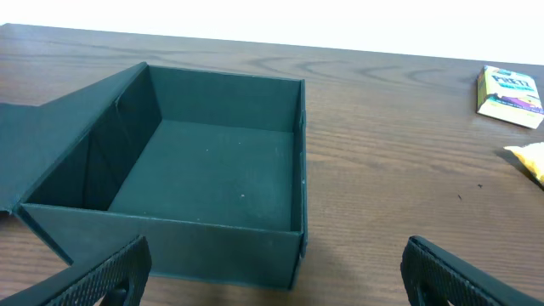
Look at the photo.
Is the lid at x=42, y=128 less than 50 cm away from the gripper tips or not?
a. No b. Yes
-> b
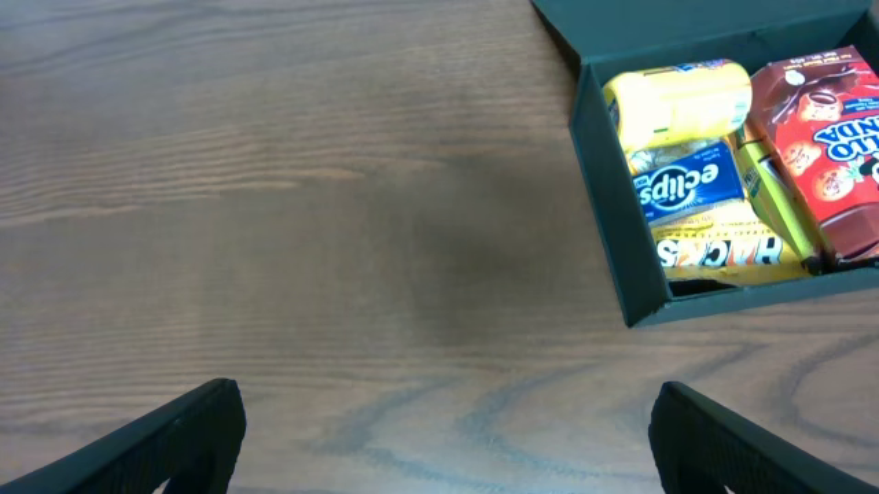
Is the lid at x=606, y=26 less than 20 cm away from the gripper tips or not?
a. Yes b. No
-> b
